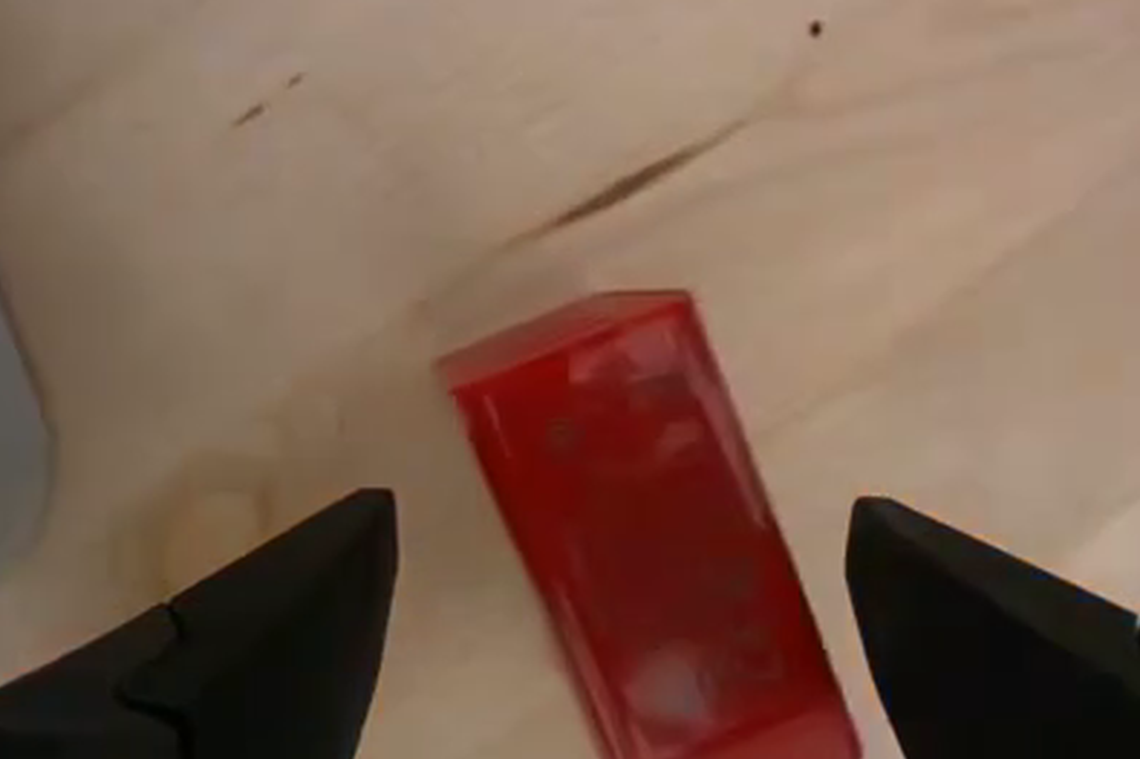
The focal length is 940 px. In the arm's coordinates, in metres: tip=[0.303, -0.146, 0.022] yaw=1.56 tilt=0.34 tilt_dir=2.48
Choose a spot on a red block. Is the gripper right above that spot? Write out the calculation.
Red block: pixel (645, 558)
Spot straight below the gripper: (617, 532)
Gap right in the picture ≈ -0.001 m
Gap up in the picture ≈ 0.002 m
Picture right, in the arm's axes = (cos(yaw), sin(yaw)) = (cos(1.56), sin(1.56)) = (0.011, 1.000)
Picture up, in the arm's axes = (-sin(yaw), cos(yaw)) = (-1.000, 0.011)
Move = gap right · picture right + gap up · picture up = -0.001 · (0.011, 1.000) + 0.002 · (-1.000, 0.011) = (-0.002, -0.001) m
New position = tip + move = (0.303, -0.146) + (-0.002, -0.001) = (0.301, -0.147) m
Distance to move = √((-0.002)² + (-0.001)²) = 0.002 m
Lined up (within 0.02 m)? 0.002 < 0.02, so yes
